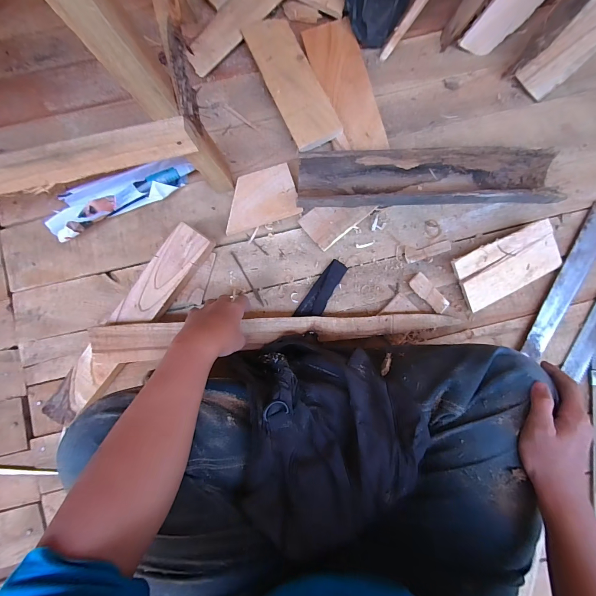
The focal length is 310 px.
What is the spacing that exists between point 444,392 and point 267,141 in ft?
1.679

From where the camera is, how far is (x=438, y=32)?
574 mm

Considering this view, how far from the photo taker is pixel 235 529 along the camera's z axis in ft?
1.134

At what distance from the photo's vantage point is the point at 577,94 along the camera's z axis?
562 millimetres

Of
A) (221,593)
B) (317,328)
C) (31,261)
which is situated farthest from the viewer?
(31,261)

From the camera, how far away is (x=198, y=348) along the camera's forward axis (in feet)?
1.173

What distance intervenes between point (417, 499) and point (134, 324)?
0.470 metres

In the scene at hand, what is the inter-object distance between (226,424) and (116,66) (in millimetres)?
383

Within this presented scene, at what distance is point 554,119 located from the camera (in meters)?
0.558

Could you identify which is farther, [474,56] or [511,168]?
[474,56]

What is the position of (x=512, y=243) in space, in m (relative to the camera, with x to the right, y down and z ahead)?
(0.361, -0.090, 0.506)

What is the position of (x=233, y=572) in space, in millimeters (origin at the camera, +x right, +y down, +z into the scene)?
(-69, 294, 336)

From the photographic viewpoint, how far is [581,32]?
48.4 centimetres

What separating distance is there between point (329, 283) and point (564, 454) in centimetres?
36.4

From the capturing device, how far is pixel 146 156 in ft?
1.309

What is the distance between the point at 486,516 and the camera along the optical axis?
0.339 metres

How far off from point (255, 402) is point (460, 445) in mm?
244

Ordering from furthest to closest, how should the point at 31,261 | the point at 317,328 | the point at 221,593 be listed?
the point at 31,261 → the point at 317,328 → the point at 221,593

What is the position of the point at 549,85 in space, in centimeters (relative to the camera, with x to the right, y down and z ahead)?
(45.3, -38.2, 53.8)

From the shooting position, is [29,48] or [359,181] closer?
[359,181]

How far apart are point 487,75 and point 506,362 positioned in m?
0.549

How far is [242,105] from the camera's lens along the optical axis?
1.887 feet

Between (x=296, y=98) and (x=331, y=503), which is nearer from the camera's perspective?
(x=331, y=503)
